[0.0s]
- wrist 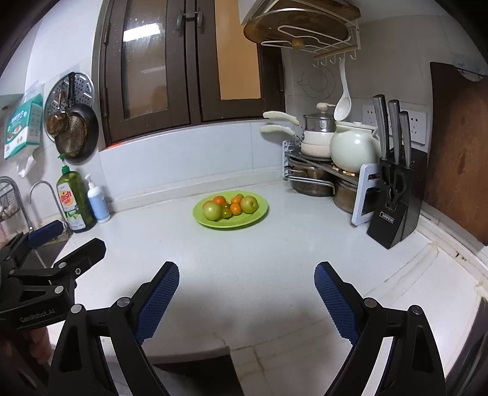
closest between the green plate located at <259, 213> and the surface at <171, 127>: the green plate located at <259, 213>
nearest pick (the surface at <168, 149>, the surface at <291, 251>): the surface at <291, 251>
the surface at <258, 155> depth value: 709mm
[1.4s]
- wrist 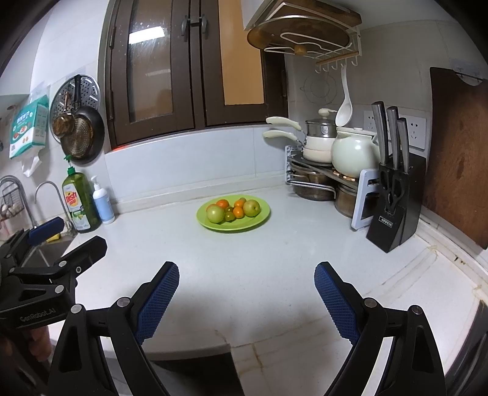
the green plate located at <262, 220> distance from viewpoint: 499mm
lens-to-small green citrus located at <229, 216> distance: 521mm
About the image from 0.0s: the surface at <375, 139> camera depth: 357mm
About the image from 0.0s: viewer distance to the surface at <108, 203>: 587mm
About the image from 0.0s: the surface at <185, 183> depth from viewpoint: 667mm
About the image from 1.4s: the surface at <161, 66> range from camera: 518mm
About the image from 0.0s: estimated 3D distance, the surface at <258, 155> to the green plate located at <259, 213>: 303mm
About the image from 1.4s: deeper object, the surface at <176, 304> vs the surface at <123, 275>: the surface at <123, 275>
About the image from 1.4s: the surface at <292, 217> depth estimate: 531mm
